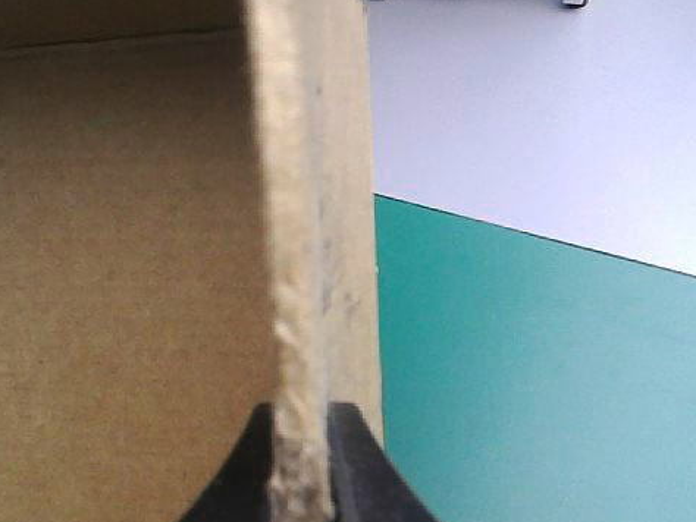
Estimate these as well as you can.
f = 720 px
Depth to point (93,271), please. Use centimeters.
About 21.7 cm.
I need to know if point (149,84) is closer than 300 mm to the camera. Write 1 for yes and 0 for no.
1
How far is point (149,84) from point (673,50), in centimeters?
I'd say 173.5 cm.
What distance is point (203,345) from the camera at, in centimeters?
Close to 21.3 cm.
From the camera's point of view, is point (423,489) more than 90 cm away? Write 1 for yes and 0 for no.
0
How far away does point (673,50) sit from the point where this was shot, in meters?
Estimated at 1.697 m.
